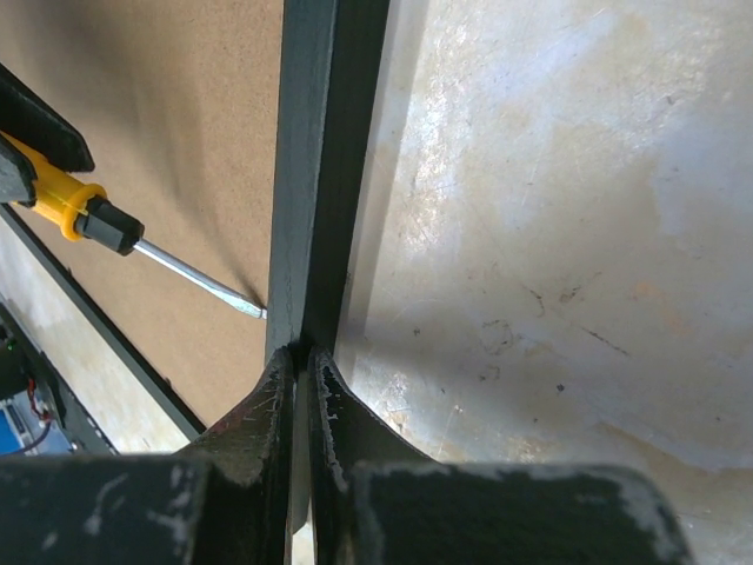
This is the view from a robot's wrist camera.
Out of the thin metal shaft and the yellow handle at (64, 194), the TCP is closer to the thin metal shaft.
